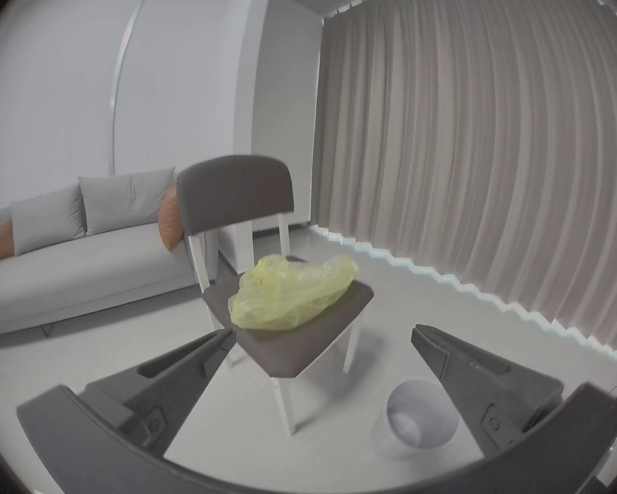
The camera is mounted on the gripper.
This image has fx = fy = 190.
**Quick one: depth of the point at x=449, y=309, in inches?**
Approximately 39.7 in.

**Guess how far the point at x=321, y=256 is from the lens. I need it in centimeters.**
Approximately 169.6 cm.

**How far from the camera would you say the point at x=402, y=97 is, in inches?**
Approximately 48.5 in.

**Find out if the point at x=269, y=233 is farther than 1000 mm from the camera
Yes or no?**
Yes.

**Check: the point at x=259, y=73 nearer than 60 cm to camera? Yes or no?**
No.

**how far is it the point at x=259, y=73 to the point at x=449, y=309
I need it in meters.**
Approximately 2.552 m.

